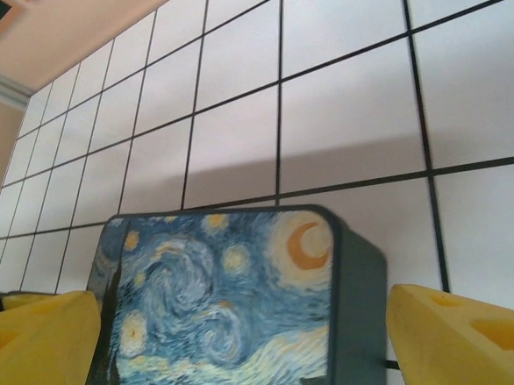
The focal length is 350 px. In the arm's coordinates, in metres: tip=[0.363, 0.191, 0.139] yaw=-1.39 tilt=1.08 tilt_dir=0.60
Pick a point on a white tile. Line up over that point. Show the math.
White tile: pixel (345, 10)
Where the gripper would land: (324, 318)
Gap right in the image ≈ 0.019 m
Gap up in the image ≈ 0.227 m
Image right, in the arm's axes = (cos(yaw), sin(yaw)) = (cos(-1.39), sin(-1.39)) = (0.180, -0.984)
Image up, in the arm's axes = (-sin(yaw), cos(yaw)) = (0.984, 0.180)
Move = gap right × image right + gap up × image up = 0.019 × (0.180, -0.984) + 0.227 × (0.984, 0.180) = (0.227, 0.022) m
Goal = tip + move = (0.363, 0.191) + (0.227, 0.022) = (0.590, 0.213) m
Distance to move = √(0.227² + 0.022²) = 0.228 m
Lined up already (within 0.02 m)? 0.228 ≥ 0.02, so no
